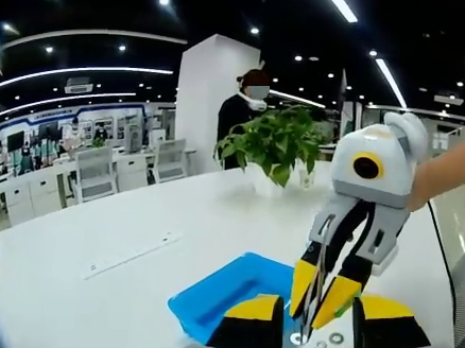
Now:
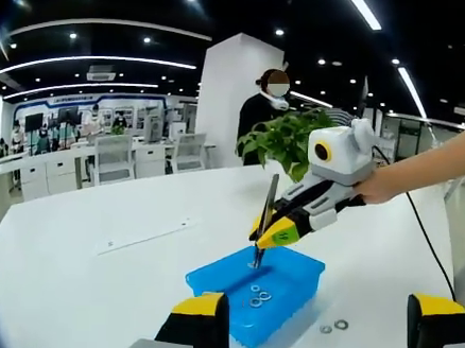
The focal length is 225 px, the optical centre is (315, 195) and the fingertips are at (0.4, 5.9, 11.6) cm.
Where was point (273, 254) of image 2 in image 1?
[257, 266]
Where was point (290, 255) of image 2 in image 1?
[275, 267]
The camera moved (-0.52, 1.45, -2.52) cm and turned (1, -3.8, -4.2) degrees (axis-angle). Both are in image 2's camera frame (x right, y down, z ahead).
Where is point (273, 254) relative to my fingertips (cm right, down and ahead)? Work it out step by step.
Match in image 1: (257, 266)
Lens distortion: too large to triangulate
Depth by eye: about 36.6 cm
Right of the camera: about -7.2 cm
Down from the camera: about 10.0 cm
From the fingertips = (right, down, depth) - fingertips = (-7.2, 10.0, 36.6) - (0.4, 5.9, 11.6) = (-7.6, 4.1, 25.0) cm
If I closed now, would that point be between the fingertips? no
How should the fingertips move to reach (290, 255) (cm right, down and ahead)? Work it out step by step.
Match in image 1: (275, 267)
Lens distortion: too large to triangulate
Depth by eye: about 34.8 cm
Right of the camera: about -4.1 cm
Down from the camera: about 9.6 cm
From the fingertips = (right, down, depth) - fingertips = (-4.1, 9.6, 34.8) - (0.4, 5.9, 11.6) = (-4.5, 3.7, 23.2) cm
If I closed now, would that point be between the fingertips? no
